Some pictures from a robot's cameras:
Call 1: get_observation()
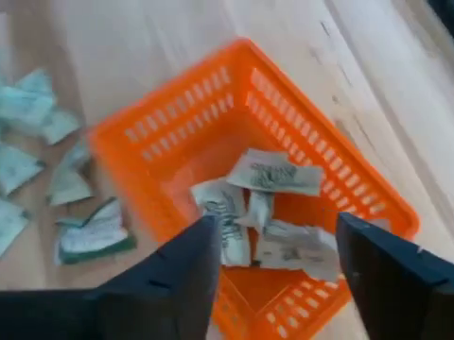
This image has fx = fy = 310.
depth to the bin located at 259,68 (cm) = 19.8
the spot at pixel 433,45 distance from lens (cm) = 26.0
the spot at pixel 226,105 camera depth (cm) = 21.7
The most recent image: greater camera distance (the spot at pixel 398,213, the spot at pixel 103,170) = spot at pixel 103,170
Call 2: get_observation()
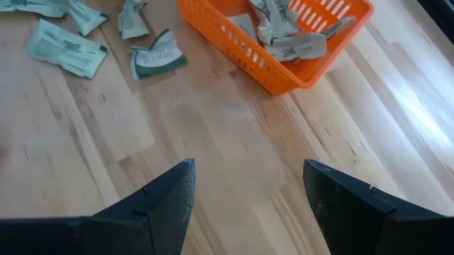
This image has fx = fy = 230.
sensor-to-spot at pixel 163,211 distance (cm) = 6.9
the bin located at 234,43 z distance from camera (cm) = 19.0
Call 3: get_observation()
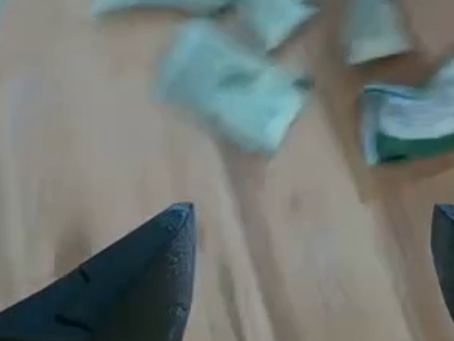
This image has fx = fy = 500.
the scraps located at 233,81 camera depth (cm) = 19.7
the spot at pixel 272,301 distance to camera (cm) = 17.8
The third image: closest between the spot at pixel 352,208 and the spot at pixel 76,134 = spot at pixel 352,208
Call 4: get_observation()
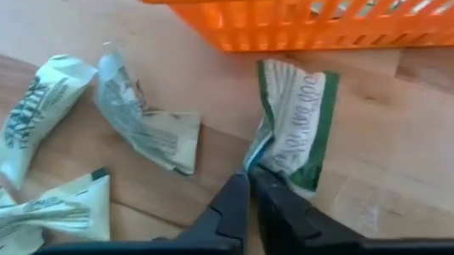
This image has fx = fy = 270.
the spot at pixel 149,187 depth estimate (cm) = 11.4
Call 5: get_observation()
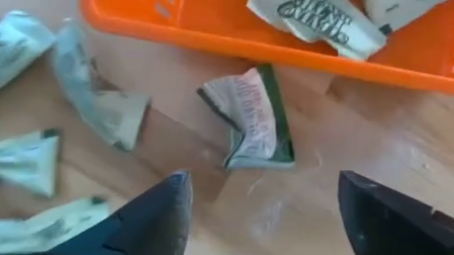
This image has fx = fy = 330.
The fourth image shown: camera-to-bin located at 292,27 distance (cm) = 8.8
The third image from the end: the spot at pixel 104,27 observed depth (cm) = 22.3
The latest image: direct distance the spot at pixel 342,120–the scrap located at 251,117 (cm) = 4.1
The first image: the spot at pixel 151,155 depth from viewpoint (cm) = 20.5
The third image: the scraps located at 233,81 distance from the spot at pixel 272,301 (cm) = 8.4
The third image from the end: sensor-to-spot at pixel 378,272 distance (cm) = 17.2
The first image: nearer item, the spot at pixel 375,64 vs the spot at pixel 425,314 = spot at pixel 425,314
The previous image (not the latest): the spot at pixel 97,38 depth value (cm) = 12.7
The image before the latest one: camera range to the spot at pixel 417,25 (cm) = 8.6
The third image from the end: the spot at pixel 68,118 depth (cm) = 21.5
